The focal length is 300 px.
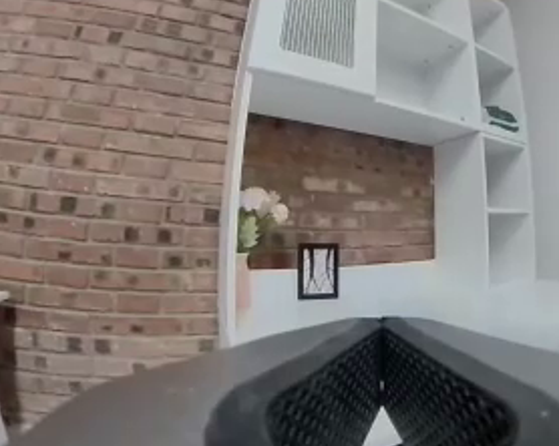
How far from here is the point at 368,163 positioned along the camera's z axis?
104.9 cm

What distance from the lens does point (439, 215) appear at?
1.008 metres

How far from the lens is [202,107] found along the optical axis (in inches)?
35.59

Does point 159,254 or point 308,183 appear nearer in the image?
point 159,254

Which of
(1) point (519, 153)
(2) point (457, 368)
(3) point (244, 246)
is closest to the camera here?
(2) point (457, 368)

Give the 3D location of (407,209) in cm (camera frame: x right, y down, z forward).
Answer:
(47.9, -3.9, 109.3)

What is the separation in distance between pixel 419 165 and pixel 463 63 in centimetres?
44.5

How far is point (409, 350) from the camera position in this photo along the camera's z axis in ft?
0.316

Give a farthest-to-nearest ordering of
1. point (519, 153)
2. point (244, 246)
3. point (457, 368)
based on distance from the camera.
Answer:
point (519, 153), point (244, 246), point (457, 368)

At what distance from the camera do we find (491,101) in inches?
38.70

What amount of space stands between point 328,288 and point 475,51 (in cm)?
97.6

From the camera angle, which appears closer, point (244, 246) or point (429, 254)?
point (244, 246)

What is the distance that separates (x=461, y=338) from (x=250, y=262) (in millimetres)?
871

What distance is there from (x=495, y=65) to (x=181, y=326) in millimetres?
1426

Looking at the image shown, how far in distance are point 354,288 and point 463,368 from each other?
891 mm

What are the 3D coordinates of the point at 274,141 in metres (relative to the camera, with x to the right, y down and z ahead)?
(-0.023, -0.254, 0.958)

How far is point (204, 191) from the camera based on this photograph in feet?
2.997

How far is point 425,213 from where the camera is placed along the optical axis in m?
1.120

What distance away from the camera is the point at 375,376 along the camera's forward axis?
109mm

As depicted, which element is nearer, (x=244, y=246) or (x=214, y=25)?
(x=244, y=246)

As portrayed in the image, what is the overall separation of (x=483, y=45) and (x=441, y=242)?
936mm

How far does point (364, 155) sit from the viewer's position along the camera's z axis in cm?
104.5

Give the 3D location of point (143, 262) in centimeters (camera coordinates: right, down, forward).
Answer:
(-37.5, 11.3, 87.9)
